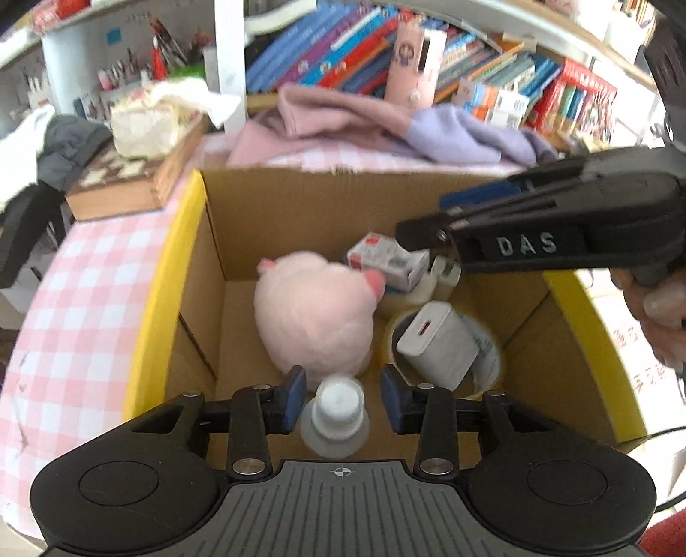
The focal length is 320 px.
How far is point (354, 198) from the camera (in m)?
0.222
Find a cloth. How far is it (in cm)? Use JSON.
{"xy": [444, 134], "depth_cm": 41.3}
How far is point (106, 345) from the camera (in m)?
0.223
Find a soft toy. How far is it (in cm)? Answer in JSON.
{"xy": [315, 306], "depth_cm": 17.7}
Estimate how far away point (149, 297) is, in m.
0.124
